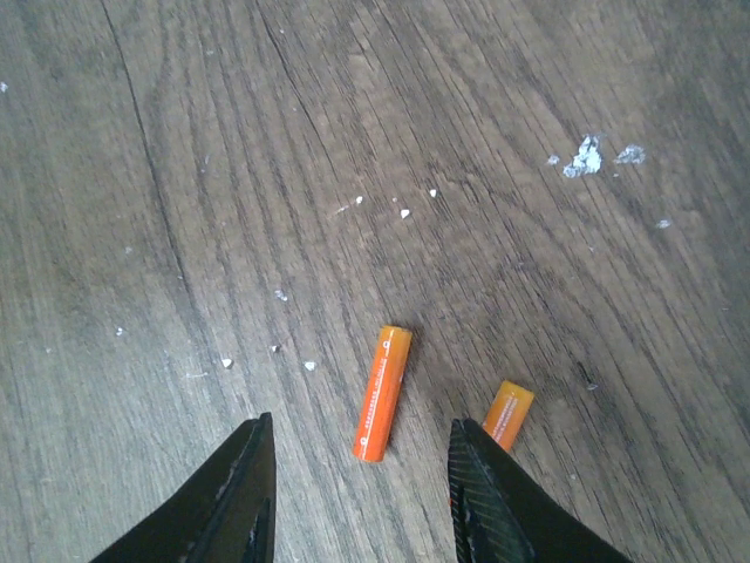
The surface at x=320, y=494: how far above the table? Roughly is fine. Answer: approx. 0 cm
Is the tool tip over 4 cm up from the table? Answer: yes
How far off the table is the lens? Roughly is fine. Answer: approx. 16 cm
